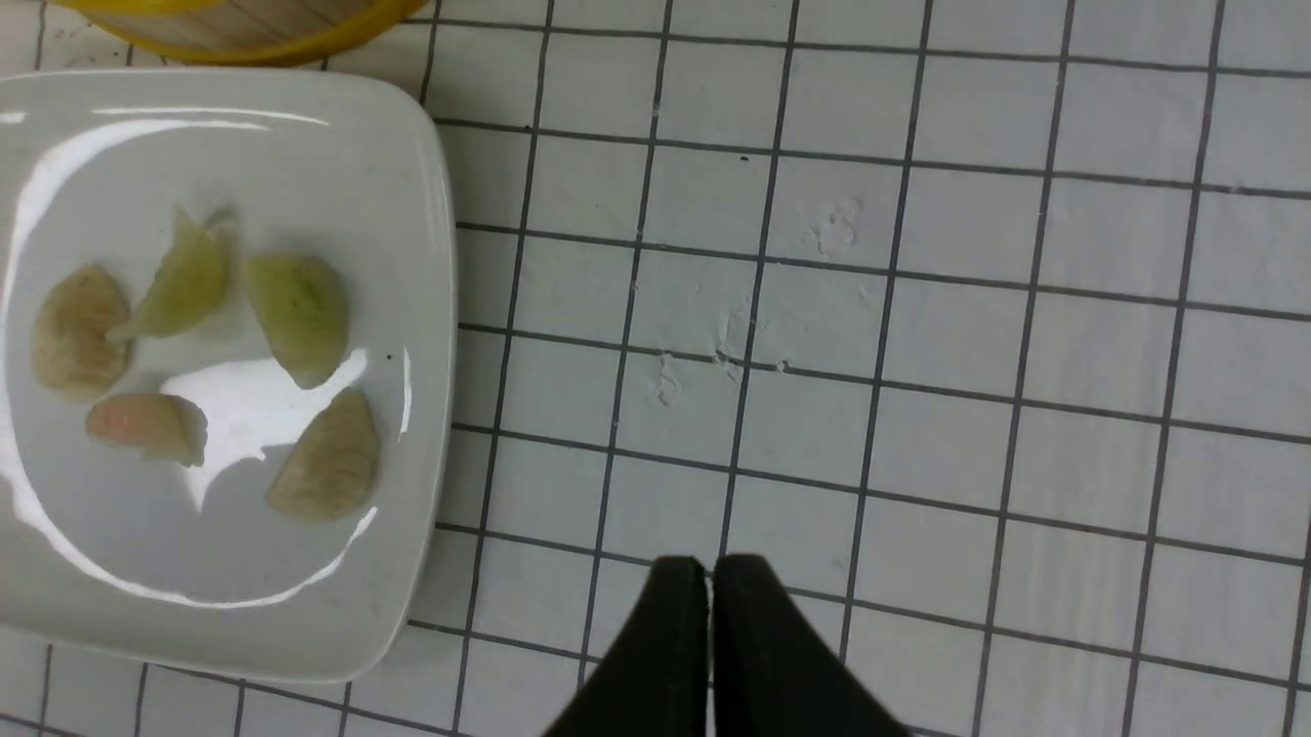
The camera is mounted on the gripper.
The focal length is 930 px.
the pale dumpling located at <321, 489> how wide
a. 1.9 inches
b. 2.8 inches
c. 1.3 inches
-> c
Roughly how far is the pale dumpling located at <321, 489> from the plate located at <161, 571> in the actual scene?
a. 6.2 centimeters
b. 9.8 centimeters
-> b
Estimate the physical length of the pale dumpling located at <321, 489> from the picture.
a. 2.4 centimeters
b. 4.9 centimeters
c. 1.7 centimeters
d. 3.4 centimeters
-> b
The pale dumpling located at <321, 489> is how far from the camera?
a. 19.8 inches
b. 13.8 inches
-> b
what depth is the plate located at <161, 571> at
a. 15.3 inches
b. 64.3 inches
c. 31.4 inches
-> a
